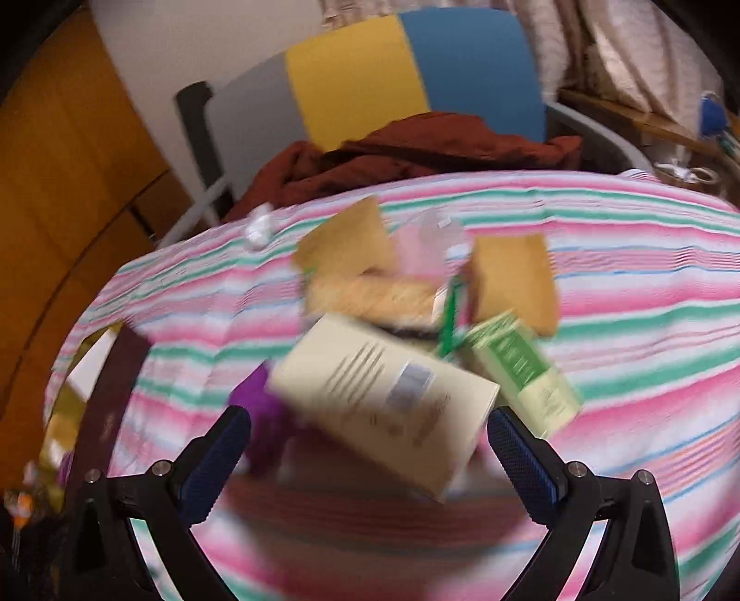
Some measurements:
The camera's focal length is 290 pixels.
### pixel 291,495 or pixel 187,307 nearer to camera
pixel 291,495

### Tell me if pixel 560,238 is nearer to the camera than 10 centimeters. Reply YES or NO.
NO

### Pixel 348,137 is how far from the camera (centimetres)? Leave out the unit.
73.4

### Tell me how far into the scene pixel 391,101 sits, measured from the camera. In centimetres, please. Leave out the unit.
63.6

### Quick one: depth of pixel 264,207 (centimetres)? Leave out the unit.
34.3

